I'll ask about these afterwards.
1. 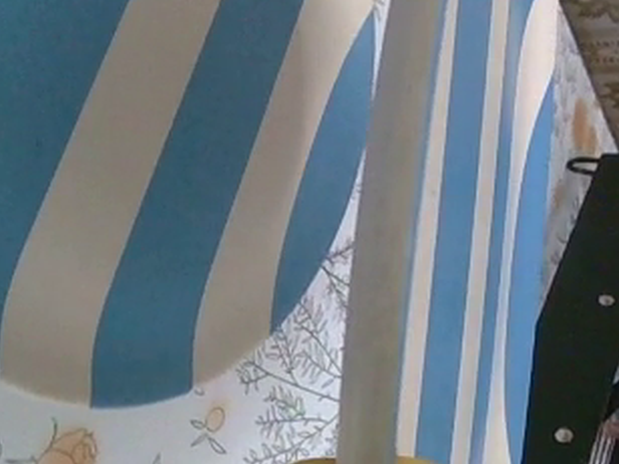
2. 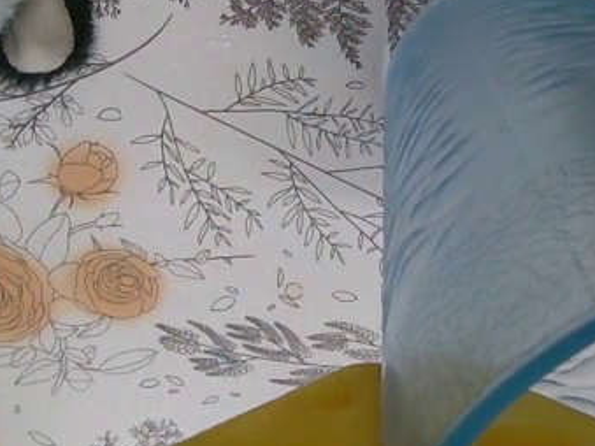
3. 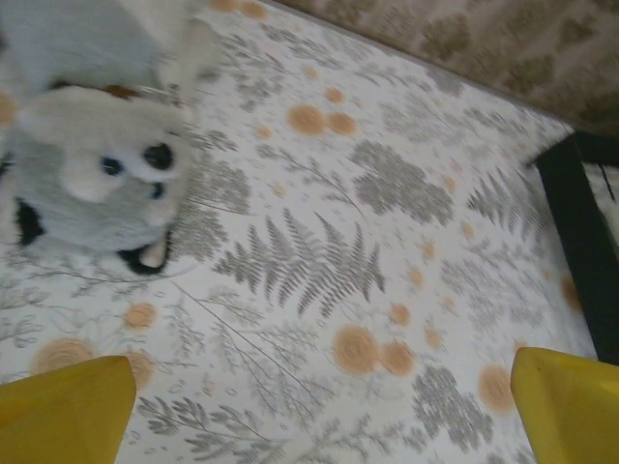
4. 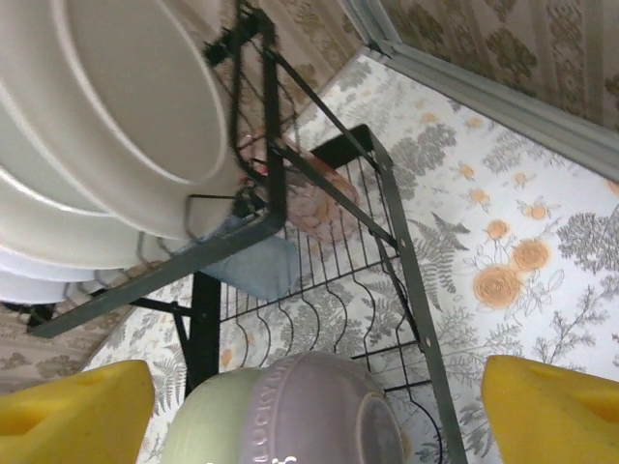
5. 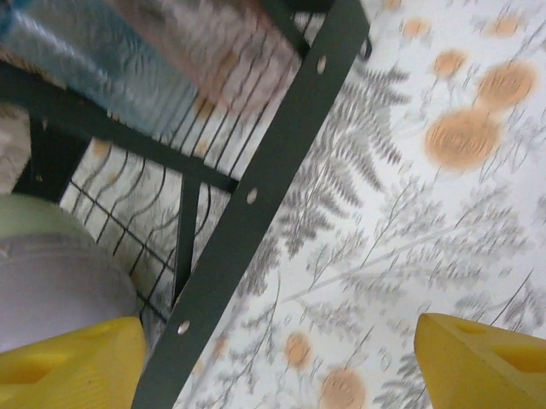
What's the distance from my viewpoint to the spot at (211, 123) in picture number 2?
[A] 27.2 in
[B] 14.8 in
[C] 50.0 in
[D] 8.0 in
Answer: D
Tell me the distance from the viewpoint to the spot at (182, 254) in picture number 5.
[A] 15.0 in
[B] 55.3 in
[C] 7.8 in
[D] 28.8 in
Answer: C
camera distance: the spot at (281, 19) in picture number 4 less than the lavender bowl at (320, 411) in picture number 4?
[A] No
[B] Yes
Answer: A
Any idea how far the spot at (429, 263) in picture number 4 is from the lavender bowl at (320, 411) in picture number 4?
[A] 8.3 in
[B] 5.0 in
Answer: A
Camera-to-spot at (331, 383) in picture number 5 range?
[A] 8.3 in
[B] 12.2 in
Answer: A
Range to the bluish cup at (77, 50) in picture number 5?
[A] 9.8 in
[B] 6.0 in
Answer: A
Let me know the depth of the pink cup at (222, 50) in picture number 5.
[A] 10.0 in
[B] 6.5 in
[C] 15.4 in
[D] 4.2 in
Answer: A
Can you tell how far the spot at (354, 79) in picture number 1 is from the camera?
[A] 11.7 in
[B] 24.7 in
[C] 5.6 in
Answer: A
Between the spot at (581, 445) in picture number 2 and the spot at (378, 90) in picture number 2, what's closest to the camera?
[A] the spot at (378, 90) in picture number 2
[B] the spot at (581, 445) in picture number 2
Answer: B
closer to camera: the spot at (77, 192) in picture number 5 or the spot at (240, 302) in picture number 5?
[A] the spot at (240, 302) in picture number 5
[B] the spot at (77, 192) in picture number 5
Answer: A
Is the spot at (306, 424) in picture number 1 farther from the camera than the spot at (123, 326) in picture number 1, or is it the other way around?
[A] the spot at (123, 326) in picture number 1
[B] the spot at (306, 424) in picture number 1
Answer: B
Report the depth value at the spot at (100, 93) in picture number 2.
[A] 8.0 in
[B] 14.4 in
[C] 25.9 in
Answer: A
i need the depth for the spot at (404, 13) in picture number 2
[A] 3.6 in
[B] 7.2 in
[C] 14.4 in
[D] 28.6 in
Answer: B
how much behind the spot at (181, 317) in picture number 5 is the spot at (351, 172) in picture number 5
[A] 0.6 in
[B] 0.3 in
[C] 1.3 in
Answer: C
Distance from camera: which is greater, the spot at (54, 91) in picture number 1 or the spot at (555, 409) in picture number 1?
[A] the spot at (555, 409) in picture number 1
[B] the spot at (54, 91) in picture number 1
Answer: A
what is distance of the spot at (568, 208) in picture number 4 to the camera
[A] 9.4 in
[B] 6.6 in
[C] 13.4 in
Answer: C
